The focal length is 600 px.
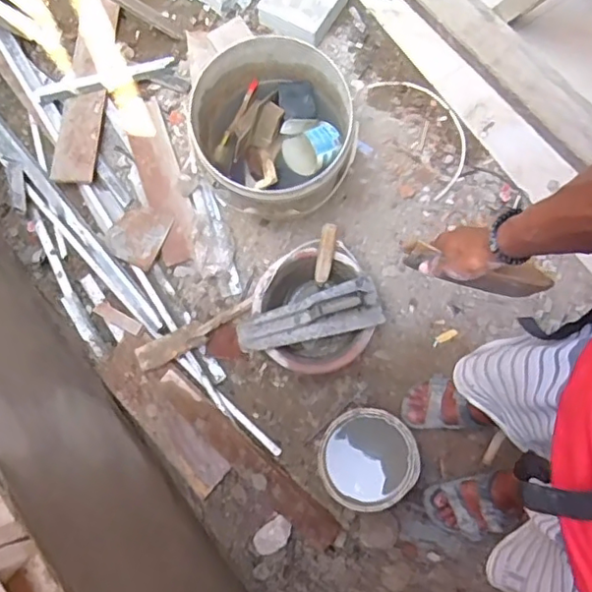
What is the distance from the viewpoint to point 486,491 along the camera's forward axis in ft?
3.91

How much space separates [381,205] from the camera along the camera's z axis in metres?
1.36

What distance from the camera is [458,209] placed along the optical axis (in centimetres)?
136.0

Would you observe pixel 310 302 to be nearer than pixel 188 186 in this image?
Yes

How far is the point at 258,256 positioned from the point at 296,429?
1.275 ft

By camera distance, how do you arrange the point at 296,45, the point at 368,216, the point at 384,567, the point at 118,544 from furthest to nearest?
the point at 368,216 > the point at 384,567 > the point at 296,45 > the point at 118,544

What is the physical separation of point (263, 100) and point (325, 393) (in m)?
0.63

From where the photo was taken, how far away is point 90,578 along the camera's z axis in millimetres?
759

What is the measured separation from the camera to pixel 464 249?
0.65m

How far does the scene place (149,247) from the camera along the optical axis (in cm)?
133.7

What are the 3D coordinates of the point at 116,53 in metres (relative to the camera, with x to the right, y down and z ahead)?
(-0.425, -0.580, 1.414)

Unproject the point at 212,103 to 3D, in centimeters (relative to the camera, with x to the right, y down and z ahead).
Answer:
(-15.7, -37.0, 113.2)

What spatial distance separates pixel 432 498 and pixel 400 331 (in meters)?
0.34

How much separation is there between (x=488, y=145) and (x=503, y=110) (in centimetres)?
9.0

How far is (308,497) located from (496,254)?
795 millimetres

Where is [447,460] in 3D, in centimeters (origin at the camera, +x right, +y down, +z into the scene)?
(32.0, 34.1, 126.7)

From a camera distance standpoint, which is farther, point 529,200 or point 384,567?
point 529,200

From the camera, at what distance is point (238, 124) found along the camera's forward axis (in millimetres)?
1229

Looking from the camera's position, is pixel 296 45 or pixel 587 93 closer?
pixel 296 45

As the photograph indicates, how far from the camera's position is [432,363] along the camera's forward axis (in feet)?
4.24

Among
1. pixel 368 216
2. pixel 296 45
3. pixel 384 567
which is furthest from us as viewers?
pixel 368 216

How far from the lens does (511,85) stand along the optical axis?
1350 millimetres

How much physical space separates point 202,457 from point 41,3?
117.4 cm
